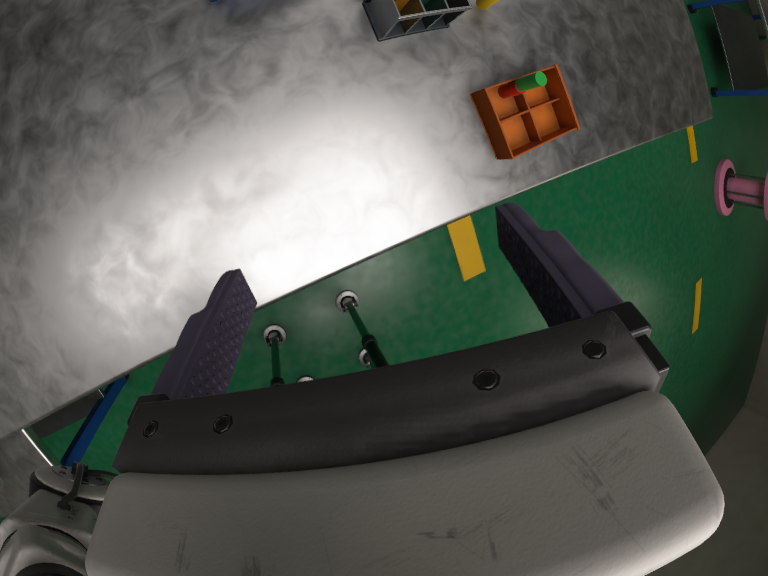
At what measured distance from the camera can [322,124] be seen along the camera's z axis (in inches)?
20.43

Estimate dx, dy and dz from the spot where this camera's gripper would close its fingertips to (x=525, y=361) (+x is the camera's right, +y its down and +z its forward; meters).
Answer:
(0.031, 0.026, -0.092)

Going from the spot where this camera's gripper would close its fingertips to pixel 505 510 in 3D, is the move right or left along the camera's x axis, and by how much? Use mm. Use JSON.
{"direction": "right", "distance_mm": 22}

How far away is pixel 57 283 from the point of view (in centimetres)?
45.2

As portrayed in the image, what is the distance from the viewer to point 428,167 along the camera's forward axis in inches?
23.05

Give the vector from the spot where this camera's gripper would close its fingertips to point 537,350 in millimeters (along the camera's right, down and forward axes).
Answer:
(34, 25, -91)

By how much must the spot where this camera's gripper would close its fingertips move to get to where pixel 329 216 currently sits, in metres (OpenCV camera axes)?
(-0.079, -0.100, 0.412)

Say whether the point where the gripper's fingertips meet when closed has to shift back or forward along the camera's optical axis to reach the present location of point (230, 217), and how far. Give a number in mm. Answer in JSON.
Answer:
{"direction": "forward", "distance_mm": 368}

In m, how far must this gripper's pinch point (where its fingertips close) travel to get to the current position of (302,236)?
0.43

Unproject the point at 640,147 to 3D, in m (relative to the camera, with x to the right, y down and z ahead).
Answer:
(1.603, -0.878, 1.766)

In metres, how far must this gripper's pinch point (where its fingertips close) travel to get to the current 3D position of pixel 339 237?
0.44

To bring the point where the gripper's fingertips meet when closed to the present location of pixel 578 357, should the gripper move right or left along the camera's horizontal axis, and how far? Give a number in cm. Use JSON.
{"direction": "right", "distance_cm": 4.1}

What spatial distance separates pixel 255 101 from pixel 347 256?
0.953 ft

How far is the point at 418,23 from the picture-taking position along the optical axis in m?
0.50

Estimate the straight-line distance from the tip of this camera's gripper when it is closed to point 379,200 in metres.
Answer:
0.45

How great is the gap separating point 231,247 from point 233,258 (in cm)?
1.8

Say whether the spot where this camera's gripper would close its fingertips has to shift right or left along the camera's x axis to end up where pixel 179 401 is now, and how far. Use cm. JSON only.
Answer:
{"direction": "left", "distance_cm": 4.0}

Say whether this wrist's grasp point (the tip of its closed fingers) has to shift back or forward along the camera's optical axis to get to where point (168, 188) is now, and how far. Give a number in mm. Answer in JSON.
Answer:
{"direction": "forward", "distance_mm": 326}

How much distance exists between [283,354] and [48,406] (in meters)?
1.05

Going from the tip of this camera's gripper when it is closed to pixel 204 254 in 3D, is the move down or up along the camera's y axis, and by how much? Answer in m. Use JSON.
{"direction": "up", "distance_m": 0.039}
